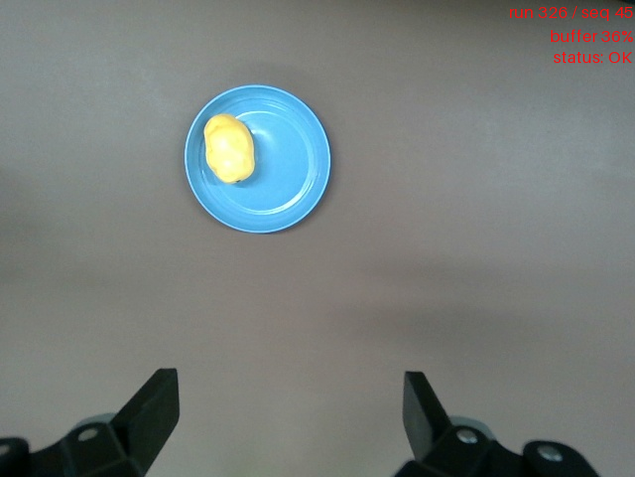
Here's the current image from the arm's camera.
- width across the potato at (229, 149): 6.3 cm
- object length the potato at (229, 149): 9.2 cm
